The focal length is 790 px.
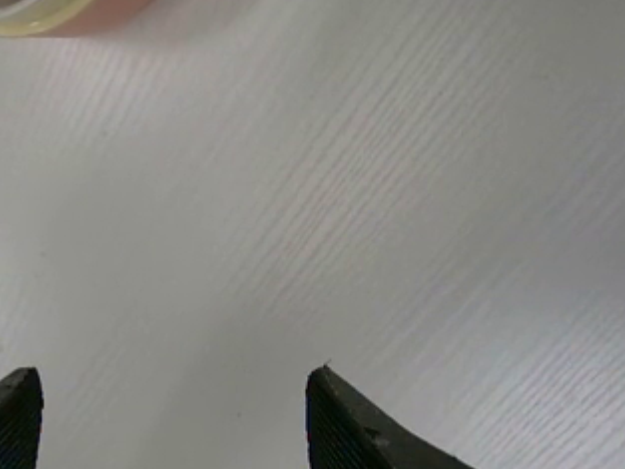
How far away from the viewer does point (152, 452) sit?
32.6 cm

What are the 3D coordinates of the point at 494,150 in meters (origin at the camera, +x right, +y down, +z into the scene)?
(0.055, -0.026, 0.259)

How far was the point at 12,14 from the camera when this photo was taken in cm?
25.3

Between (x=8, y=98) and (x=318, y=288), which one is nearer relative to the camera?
(x=318, y=288)

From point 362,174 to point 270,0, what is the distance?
0.223 ft

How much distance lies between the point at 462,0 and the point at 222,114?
3.55 inches

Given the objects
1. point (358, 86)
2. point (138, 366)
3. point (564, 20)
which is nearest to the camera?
point (564, 20)

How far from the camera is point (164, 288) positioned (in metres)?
0.310

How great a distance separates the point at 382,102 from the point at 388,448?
0.586 feet

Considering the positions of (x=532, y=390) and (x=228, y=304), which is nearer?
(x=532, y=390)

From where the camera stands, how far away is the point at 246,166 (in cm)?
28.9

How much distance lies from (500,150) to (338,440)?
16.0cm

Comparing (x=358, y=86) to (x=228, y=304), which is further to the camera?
(x=228, y=304)

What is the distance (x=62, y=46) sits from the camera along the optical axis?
31.0 cm

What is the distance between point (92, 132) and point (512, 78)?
0.160 metres

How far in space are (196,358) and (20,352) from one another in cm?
9.5

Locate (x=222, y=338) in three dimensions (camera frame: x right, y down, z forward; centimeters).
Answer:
(-3.6, 4.1, 30.4)

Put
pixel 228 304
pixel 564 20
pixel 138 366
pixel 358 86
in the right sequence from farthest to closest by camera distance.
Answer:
pixel 138 366 → pixel 228 304 → pixel 358 86 → pixel 564 20

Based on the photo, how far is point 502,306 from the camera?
10.44 inches

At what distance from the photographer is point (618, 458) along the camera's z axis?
259mm

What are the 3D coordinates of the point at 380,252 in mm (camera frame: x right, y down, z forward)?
(22, 6, 277)

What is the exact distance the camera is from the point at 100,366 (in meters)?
0.329

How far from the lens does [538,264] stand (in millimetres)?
259
